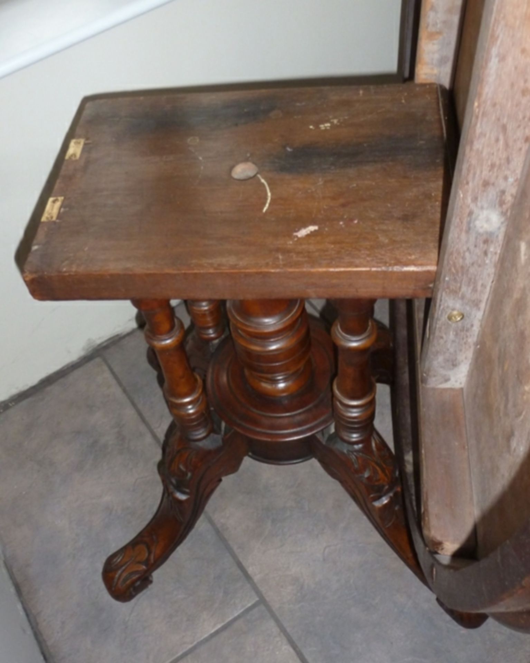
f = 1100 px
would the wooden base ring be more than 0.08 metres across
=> yes
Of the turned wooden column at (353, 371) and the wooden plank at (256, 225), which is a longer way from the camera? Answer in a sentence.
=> I think the turned wooden column.
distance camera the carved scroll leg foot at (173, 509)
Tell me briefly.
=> About 1.67 metres.
